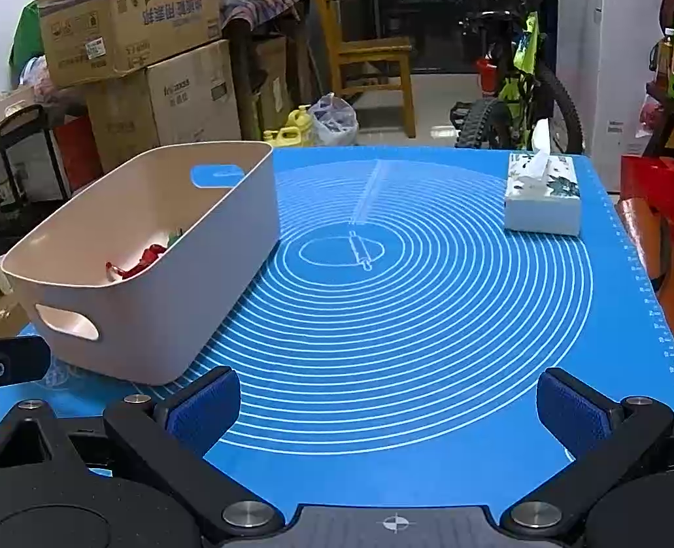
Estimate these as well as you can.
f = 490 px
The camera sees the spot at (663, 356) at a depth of 14 inches.
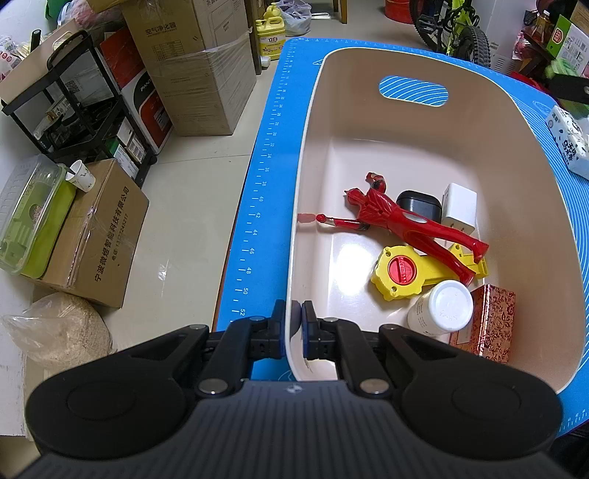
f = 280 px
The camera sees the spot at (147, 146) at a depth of 35 inches.
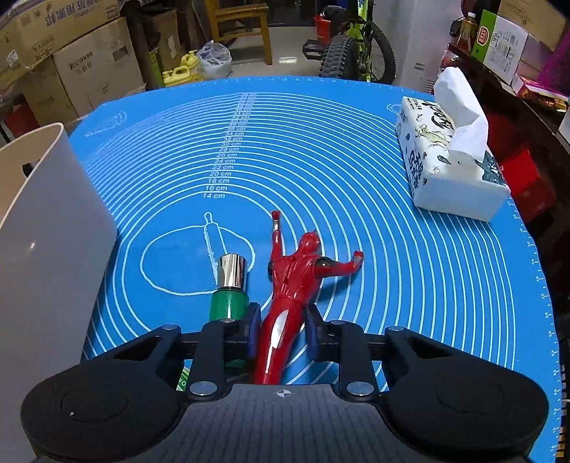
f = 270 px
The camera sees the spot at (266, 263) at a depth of 8 inches.
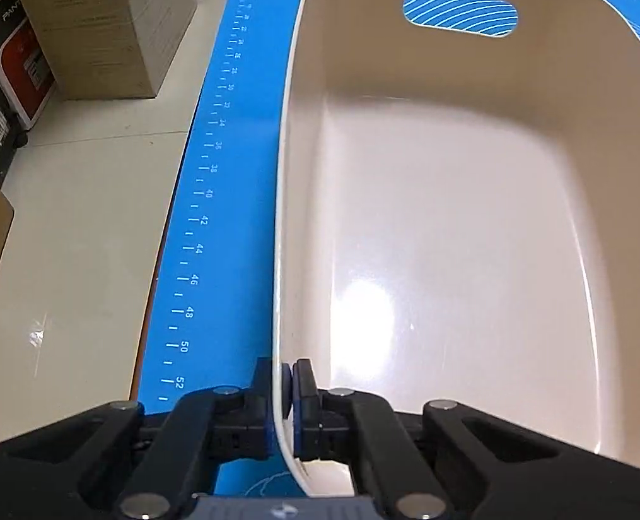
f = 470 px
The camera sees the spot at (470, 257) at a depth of 11 inches.
